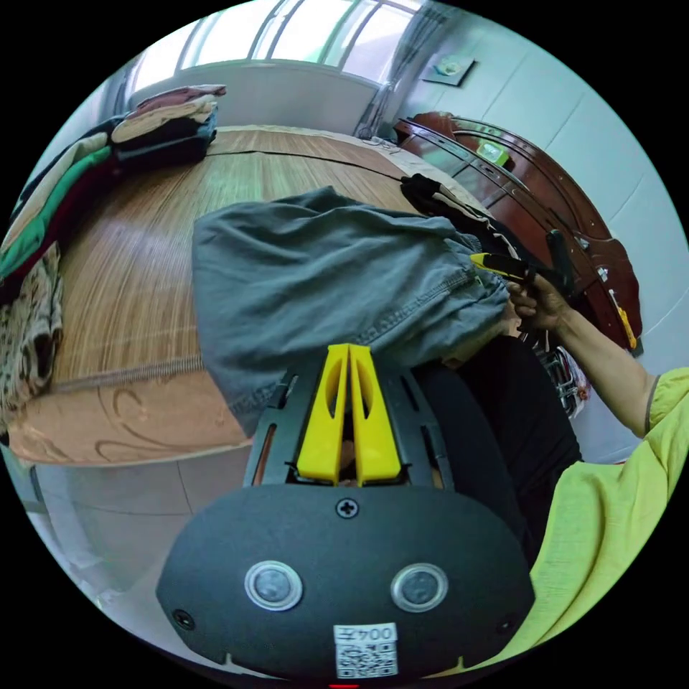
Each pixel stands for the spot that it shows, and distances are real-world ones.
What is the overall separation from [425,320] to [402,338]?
0.052 metres

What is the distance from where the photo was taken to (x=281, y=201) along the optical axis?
27.4cm

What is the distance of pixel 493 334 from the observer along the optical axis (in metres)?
0.391

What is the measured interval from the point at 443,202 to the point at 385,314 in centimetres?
63.5

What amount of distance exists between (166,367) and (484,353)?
53.6cm

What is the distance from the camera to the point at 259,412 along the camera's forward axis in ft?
0.568

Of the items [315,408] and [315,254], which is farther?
[315,254]

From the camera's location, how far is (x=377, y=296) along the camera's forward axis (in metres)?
0.253

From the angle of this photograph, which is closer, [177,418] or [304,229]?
[177,418]

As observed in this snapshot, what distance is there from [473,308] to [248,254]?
365mm

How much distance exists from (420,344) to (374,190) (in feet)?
1.823

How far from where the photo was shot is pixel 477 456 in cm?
19.1

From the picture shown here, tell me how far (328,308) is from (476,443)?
0.240 metres

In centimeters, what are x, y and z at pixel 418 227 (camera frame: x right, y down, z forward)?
(14.1, -24.4, 34.2)

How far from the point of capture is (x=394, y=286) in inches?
10.76

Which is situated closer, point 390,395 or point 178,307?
point 390,395

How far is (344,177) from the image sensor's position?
498 mm

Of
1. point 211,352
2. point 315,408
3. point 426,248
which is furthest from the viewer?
point 426,248

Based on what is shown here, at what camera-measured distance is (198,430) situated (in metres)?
0.194

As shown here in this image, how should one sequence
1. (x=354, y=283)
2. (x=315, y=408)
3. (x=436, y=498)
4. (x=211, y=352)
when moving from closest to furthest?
(x=436, y=498) < (x=315, y=408) < (x=211, y=352) < (x=354, y=283)

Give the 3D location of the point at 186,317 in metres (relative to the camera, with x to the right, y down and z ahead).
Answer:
(-0.177, -0.038, 0.181)

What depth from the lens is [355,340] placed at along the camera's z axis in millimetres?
212

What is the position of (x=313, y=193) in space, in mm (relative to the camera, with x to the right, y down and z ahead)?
(-59, -280, 291)
